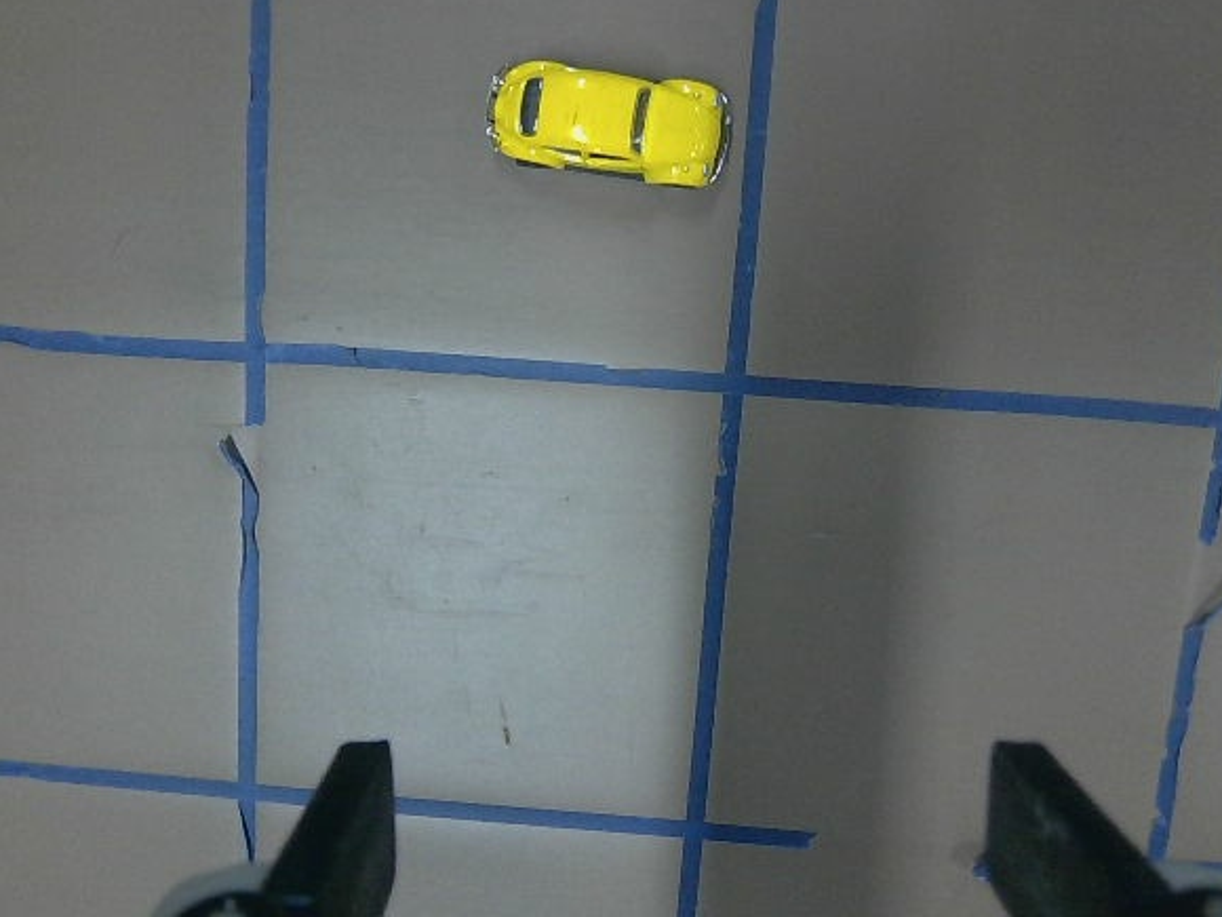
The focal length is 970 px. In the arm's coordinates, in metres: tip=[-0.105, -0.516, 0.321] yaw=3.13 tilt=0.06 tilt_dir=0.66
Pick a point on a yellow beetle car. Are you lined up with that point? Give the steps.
Yellow beetle car: at (553, 114)
Going straight down, the gripper lands at: (664, 435)
Gap right in the picture ≈ -0.049 m
Gap up in the picture ≈ 0.151 m
Picture right, in the arm's axes = (cos(yaw), sin(yaw)) = (cos(3.13), sin(3.13)) = (-1.000, 0.012)
Picture up, in the arm's axes = (-sin(yaw), cos(yaw)) = (-0.012, -1.000)
Move = gap right × picture right + gap up × picture up = -0.049 × (-1.000, 0.012) + 0.151 × (-0.012, -1.000) = (0.047, -0.152) m
New position = tip + move = (-0.105, -0.516) + (0.047, -0.152) = (-0.058, -0.668) m
Distance to move = √(0.047² + (-0.152)²) = 0.159 m
Lined up (within 0.02 m)? 0.159 ≥ 0.02, so no
